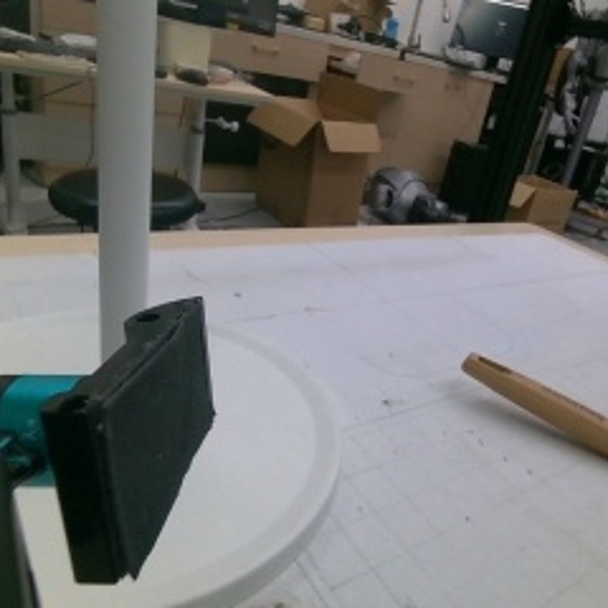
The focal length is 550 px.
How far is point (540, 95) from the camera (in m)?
1.482
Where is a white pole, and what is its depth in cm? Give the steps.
Pixel: (125, 219)
Opposite edges: (100, 179), (150, 179)
Span in the image = 150 - 100 = 50 px
Actual span ≈ 1.8 cm
Depth = focal length × actual span / span in the image = 550 × 1.8 / 50 = 19.8 cm
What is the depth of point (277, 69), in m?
2.694
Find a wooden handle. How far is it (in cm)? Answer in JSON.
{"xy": [589, 424], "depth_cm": 32.1}
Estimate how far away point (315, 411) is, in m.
0.293
